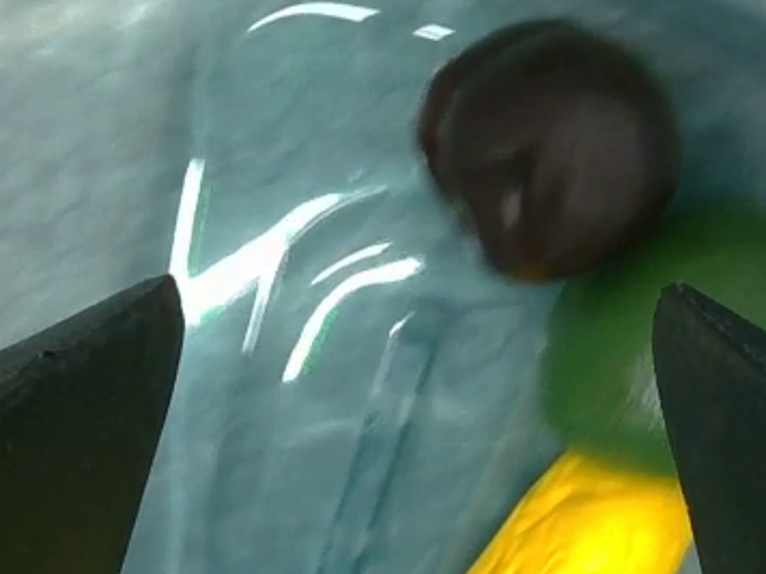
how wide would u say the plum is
56 mm
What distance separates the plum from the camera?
189 mm
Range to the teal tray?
262 mm
